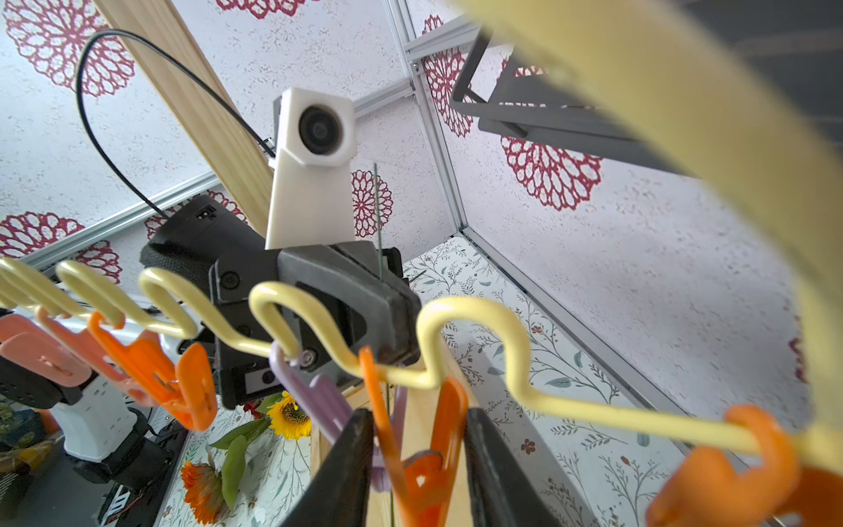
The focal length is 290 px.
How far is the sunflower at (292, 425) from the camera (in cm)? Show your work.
Real span ≈ 7.0 cm
Opposite edges: (274, 404), (302, 437)
Span in the image = √((302 - 274)² + (437 - 404)²) = 43 px
Distance = focal length · real span / span in the image = 290 · 7.0 / 43 = 47.2 cm
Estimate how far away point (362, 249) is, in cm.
13.9
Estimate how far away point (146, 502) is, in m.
0.502
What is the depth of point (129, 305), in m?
0.132
